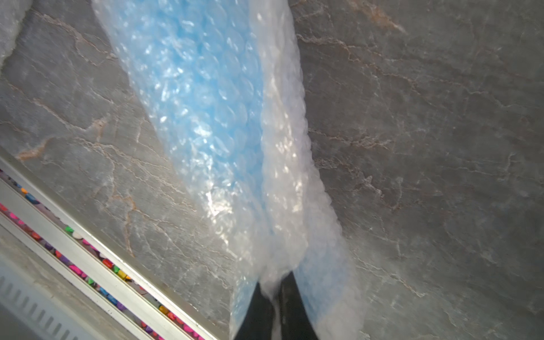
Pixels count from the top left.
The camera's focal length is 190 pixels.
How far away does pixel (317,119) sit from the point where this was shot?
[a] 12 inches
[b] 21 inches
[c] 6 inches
[c] 6 inches
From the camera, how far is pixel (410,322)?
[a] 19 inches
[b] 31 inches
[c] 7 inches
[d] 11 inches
[c] 7 inches
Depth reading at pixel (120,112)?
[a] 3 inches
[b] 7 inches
[b] 7 inches
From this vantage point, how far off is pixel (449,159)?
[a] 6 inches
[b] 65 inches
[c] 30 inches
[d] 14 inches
[a] 6 inches
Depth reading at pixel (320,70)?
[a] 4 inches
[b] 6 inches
[b] 6 inches
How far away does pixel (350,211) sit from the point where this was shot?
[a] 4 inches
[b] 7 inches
[b] 7 inches
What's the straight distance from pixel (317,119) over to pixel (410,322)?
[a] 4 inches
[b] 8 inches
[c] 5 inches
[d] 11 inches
[b] 8 inches
